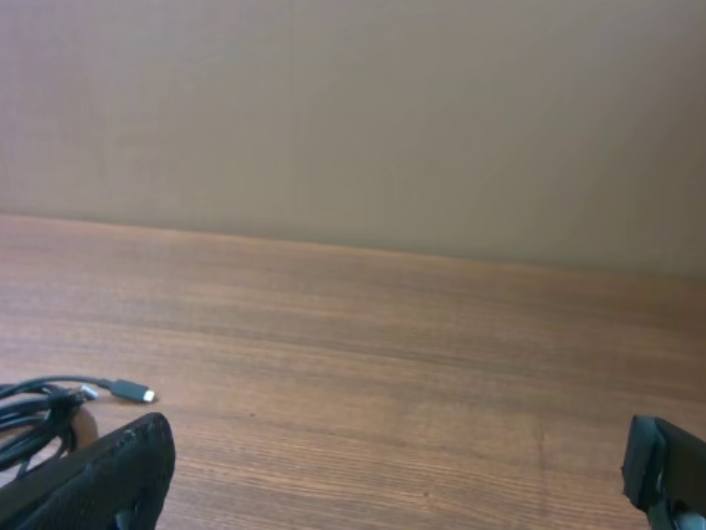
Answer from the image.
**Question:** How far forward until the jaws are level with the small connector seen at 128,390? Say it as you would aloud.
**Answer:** two hundred thirteen millimetres

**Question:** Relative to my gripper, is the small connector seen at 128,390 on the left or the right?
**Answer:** left

